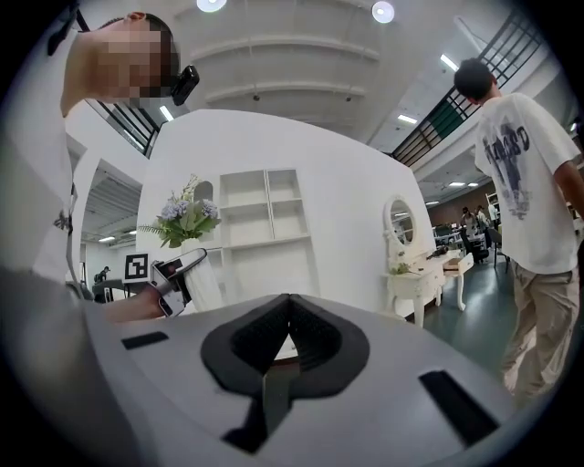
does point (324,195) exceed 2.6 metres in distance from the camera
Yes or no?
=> No.
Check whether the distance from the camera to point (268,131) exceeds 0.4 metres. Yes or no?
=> Yes.
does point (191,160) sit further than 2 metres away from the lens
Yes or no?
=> No.
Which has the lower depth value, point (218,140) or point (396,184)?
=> Point (218,140).
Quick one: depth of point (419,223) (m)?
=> 1.387 metres.
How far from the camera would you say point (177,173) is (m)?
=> 0.763 metres.
